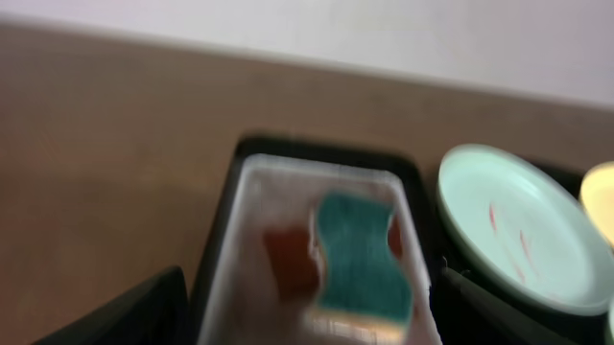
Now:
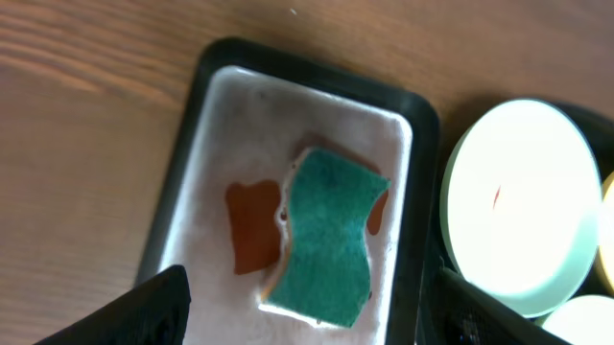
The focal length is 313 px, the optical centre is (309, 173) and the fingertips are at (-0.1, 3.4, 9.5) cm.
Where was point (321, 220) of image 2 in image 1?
[348, 236]
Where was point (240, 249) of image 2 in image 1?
[281, 279]
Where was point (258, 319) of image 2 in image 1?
[311, 342]
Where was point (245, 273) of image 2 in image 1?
[289, 300]
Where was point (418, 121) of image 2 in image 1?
[400, 169]
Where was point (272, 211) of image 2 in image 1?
[305, 247]
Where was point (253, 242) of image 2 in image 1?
[292, 272]
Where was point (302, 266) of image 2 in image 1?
[342, 275]
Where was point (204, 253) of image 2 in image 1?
[249, 288]
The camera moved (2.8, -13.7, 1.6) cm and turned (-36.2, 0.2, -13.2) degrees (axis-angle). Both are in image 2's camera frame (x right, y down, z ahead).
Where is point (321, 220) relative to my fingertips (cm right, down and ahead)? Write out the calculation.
Same point in image 1: (348, 236)
Lens distortion: small
Corrected for the turn = (348, 236) rotated by (36.2, -0.2, 13.2) degrees = (358, 38)
Disparity in y = 38 − 220 = -182 px
Pixels from centre = 38 − 173 = -135 px
Depth = (focal length × move down − pixels from centre × move ahead) ÷ disparity = (313 × (-13.7) − (-135) × 1.6) ÷ (-182) = (-4288.1 − (-216)) ÷ (-182) = -4072.1 ÷ (-182) = 22.4 cm
Right of the camera = (x − centre x) × depth ÷ focal length = (321 − 309) × 22.4 ÷ 313 = 0.9 cm
Down from the camera = (y − centre y) × depth ÷ focal length = (220 − 173) × 22.4 ÷ 313 = 3.4 cm
Offset = (right, down, depth) − fingertips = (0.9, 3.4, 22.4) − (-0.1, 3.4, 9.5) = (1.0, 0.0, 12.9) cm
Between the fingers? no
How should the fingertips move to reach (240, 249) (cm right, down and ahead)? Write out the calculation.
Same point in image 1: (281, 279)
Lens distortion: small
Corrected for the turn = (281, 279) rotated by (36.2, -0.2, 13.2) degrees = (280, 67)
Disparity in y = 67 − 249 = -182 px
Pixels from centre = 67 − 173 = -106 px
Depth = (focal length × move down − pixels from centre × move ahead) ÷ disparity = (313 × (-13.7) − (-106) × 1.6) ÷ (-182) = (-4288.1 − (-169.6)) ÷ (-182) = -4118.5 ÷ (-182) = 22.6 cm
Right of the camera = (x − centre x) × depth ÷ focal length = (240 − 309) × 22.6 ÷ 313 = -5.0 cm
Down from the camera = (y − centre y) × depth ÷ focal length = (249 − 173) × 22.6 ÷ 313 = 5.5 cm
Offset = (right, down, depth) − fingertips = (-5.0, 5.5, 22.6) − (-0.1, 3.4, 9.5) = (-4.9, 2.1, 13.1) cm
Between the fingers? no
